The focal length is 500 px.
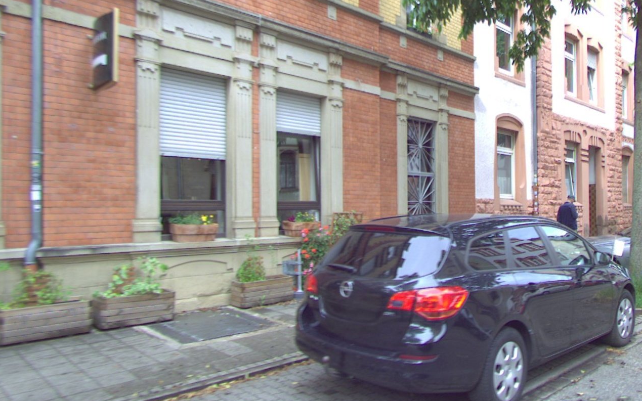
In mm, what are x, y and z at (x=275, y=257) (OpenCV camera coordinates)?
(-722, 889, 8334)

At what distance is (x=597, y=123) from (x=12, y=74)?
1689cm

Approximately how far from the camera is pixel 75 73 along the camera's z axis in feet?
21.6

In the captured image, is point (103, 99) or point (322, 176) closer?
point (103, 99)

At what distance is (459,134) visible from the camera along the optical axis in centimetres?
1192

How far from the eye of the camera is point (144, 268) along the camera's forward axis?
22.7 ft

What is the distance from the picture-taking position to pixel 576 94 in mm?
16295

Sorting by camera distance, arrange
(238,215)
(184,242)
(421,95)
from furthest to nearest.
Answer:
1. (421,95)
2. (238,215)
3. (184,242)

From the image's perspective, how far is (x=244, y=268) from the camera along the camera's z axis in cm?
788

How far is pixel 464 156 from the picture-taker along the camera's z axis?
12030 millimetres

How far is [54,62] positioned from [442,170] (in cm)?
784

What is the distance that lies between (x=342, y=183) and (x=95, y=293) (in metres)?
4.50

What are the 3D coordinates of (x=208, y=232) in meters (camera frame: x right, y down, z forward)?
(-1.62, 0.45, 7.50)

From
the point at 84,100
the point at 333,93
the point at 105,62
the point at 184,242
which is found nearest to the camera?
the point at 105,62

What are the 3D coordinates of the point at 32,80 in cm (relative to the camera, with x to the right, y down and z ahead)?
(-340, -137, 639)

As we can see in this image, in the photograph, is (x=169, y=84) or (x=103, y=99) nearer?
(x=103, y=99)

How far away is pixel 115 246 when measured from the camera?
673 cm

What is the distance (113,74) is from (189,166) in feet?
24.1

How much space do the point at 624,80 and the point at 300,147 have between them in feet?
54.9

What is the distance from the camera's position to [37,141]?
631cm

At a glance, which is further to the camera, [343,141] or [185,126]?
[343,141]

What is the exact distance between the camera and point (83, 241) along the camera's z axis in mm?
6587

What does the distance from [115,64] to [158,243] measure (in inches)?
90.7
